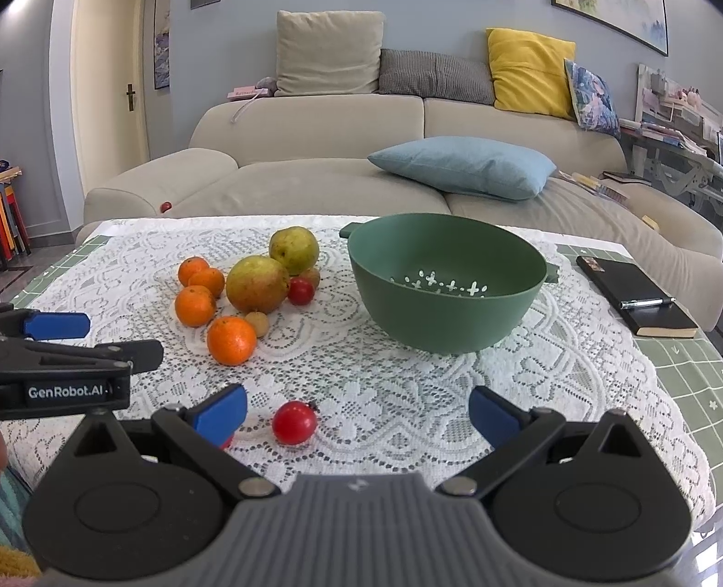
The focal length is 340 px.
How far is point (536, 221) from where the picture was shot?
70.2 centimetres

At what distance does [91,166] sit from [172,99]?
1149 mm

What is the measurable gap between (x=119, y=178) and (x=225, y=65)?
874mm

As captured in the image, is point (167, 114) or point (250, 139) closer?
point (250, 139)

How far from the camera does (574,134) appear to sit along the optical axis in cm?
117.2

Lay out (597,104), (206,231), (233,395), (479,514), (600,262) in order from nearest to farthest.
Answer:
(479,514) → (233,395) → (600,262) → (206,231) → (597,104)

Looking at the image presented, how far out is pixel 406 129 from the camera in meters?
1.238

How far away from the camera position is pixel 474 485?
2.16 inches

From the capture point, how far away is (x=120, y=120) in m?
2.072

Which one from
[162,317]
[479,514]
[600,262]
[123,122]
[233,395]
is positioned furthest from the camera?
[123,122]

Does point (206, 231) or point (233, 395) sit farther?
point (206, 231)

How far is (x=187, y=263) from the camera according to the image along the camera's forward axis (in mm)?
402

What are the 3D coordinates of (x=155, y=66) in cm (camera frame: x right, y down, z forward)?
(-173.2, -194.8, 204.3)

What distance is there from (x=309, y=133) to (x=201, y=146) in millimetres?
485

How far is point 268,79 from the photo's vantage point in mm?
1279

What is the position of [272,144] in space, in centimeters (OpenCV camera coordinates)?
(-35.7, -60.7, 127.4)

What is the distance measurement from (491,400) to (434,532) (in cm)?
7.9

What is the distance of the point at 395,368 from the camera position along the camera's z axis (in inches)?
11.90

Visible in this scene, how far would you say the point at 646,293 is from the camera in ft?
1.311

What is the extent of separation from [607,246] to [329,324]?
2.071 ft

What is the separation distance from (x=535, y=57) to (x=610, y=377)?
1461 millimetres

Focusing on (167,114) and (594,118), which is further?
(167,114)

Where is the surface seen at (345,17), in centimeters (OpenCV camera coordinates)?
(-6.5, -116.4, 110.1)
